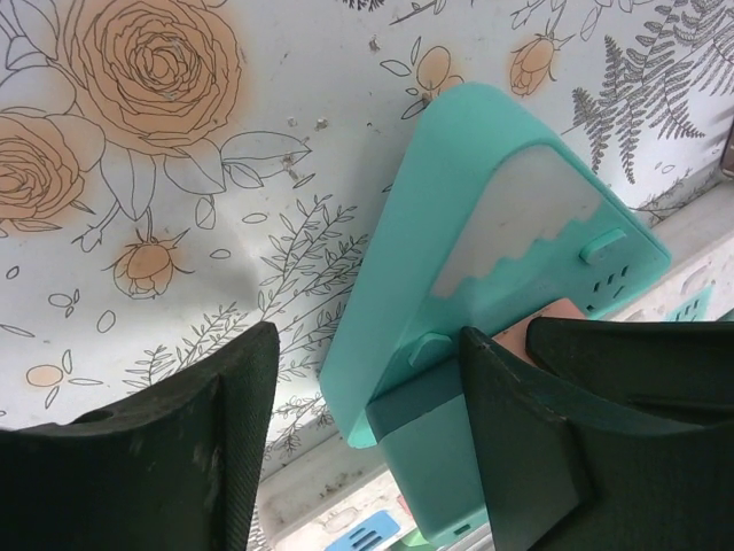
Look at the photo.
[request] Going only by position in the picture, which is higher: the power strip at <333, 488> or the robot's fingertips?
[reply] the robot's fingertips
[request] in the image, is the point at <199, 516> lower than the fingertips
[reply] yes
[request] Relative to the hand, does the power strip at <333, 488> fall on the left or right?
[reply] left
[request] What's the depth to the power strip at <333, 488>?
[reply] approximately 19.7 cm
